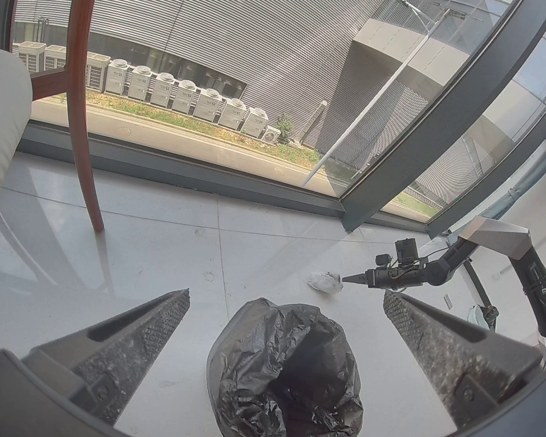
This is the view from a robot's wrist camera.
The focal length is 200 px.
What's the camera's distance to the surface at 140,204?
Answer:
51.8 cm
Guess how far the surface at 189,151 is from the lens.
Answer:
61.4 cm
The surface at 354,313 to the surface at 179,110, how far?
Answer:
88.9 cm
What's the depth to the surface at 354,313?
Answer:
70.3 cm
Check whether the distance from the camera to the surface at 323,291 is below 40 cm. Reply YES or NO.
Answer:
NO
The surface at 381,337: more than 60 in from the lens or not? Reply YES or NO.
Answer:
NO
